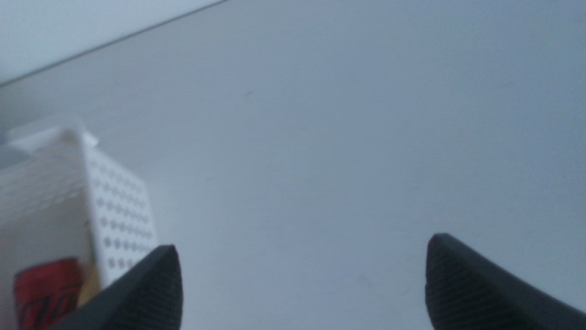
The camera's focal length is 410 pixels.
Input: Given the surface at (215, 180) and the surface at (49, 167), return the one closer to the camera.
Output: the surface at (49, 167)
Input: Given the surface at (482, 238) and the surface at (482, 270), return the one closer to the camera.
Output: the surface at (482, 270)
Input: How far is the surface at (287, 302) from where the picture was taken?
Output: 398 millimetres
Input: From where this photo was taken, how far away is the surface at (199, 245)?
Output: 422 millimetres
Input: Between the surface at (215, 180) and the surface at (482, 238), what's the distance?
Output: 270 millimetres
Input: Camera distance of the surface at (453, 112)?
Output: 432 millimetres
